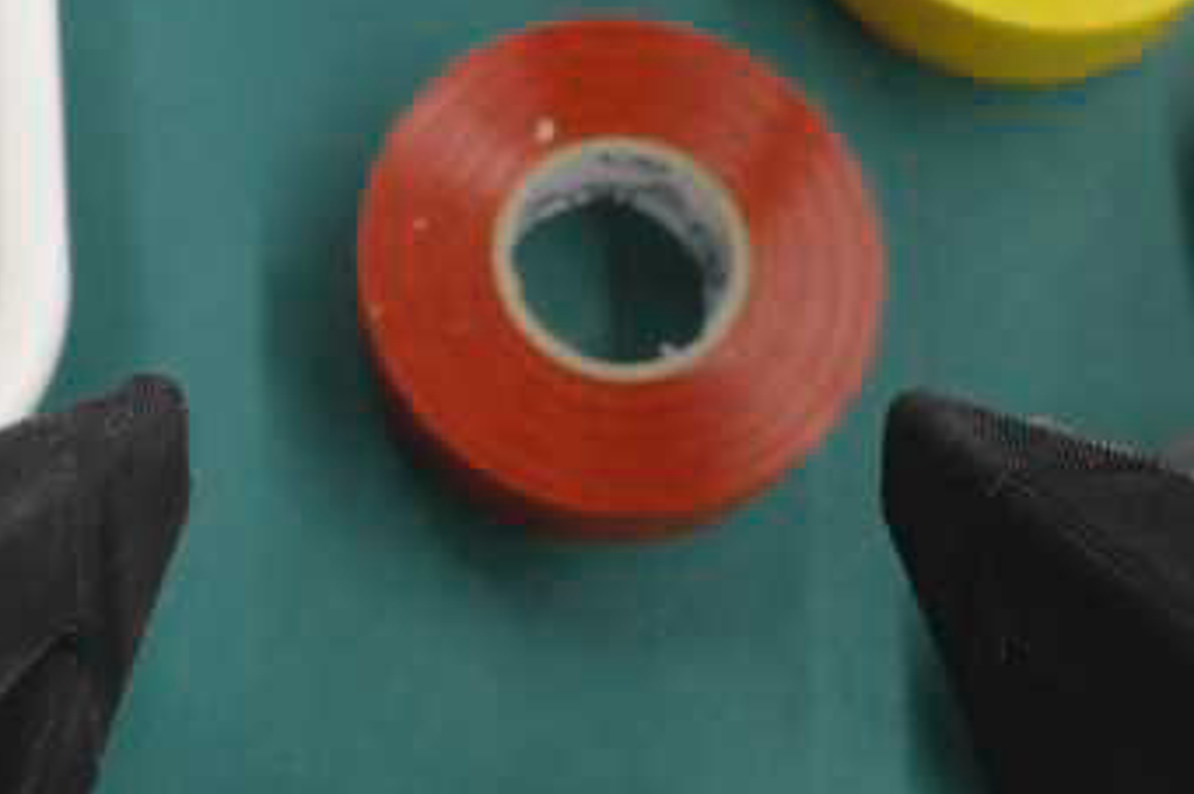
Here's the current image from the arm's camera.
| camera range to the red tape | 12.5 inches |
| the red tape est. width | 2.9 inches |
